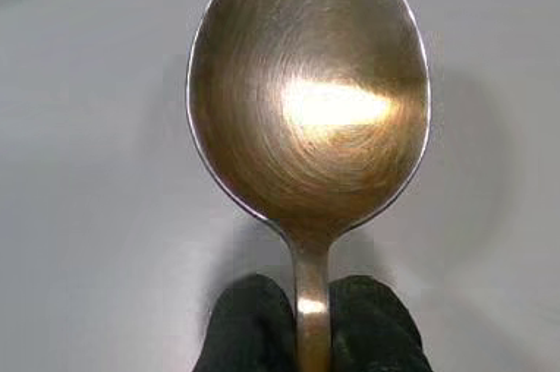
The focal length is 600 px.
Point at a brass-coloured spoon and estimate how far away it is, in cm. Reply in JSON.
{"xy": [310, 76], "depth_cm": 11.2}
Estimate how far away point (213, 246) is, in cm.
13.3
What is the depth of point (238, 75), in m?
0.11
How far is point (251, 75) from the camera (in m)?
0.11
